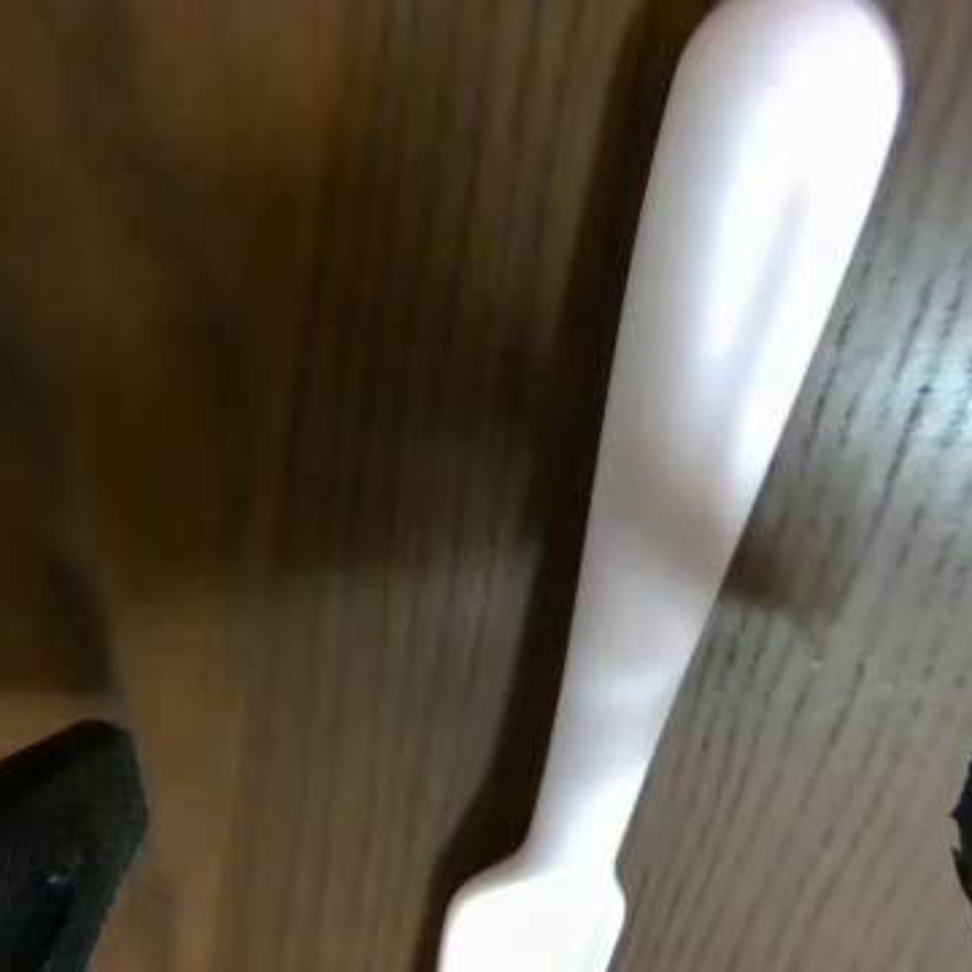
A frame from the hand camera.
Q1. Moving forward 4 cm along where it's aimed, does the hand stay short of the white plastic utensil? Return a boolean.
A1. False

Q2. Left or right: where is the white plastic utensil relative to the jaws?
A2. right

